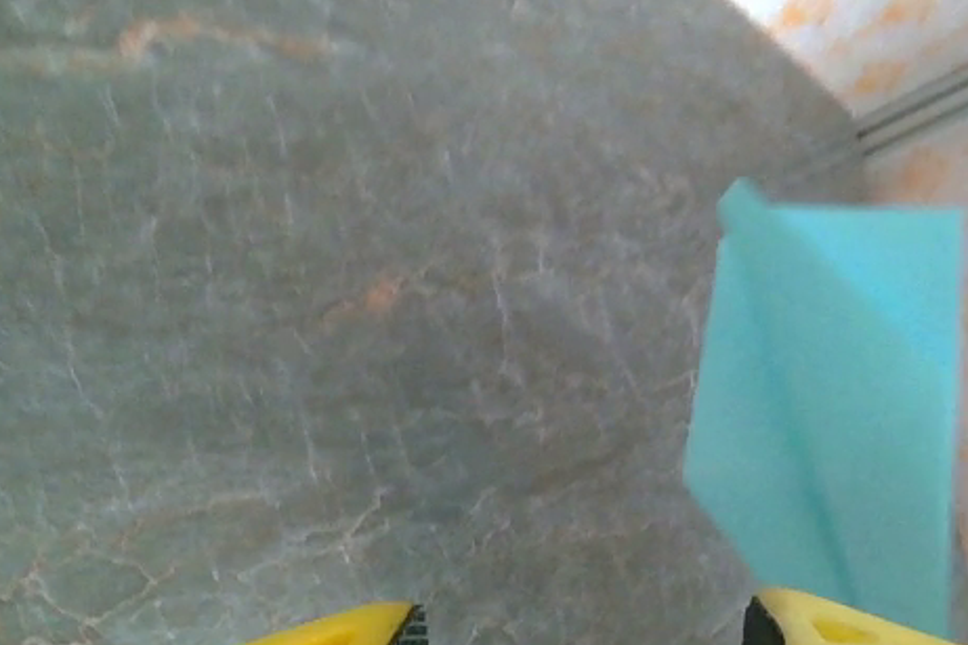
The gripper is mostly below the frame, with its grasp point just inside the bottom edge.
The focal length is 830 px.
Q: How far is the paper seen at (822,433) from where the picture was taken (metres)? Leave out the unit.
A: 0.266
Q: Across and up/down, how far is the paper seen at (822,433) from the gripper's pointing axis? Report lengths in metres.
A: right 0.077 / down 0.074
